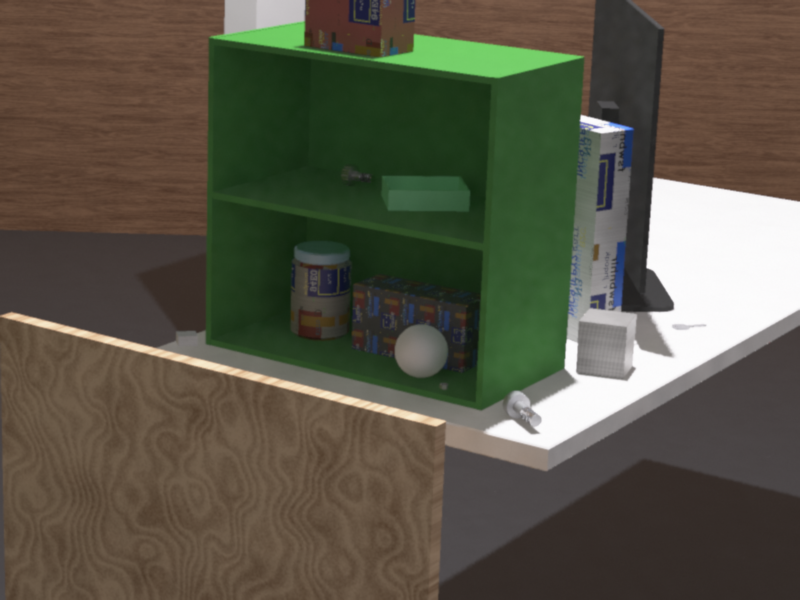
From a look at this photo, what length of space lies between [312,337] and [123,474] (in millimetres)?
412

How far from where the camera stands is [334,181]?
2648mm

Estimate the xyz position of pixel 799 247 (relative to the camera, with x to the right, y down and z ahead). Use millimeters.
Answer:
(655, -86, 3249)

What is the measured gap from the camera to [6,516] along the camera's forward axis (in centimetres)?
242.3

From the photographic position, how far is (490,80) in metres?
2.30

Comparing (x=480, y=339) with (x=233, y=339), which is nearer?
(x=480, y=339)

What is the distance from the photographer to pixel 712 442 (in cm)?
434.8

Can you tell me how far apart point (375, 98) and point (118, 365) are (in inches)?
23.31

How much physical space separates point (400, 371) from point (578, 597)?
115.8 cm

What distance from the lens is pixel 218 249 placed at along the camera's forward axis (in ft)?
8.51

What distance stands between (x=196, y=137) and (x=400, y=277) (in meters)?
3.26

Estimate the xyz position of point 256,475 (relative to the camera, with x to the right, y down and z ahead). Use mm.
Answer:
(-158, 194, 2186)

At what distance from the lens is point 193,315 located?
5137 mm

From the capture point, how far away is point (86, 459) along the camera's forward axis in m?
2.33

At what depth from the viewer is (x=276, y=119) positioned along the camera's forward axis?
8.701ft

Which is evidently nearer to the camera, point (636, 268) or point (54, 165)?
point (636, 268)

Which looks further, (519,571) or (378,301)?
(519,571)
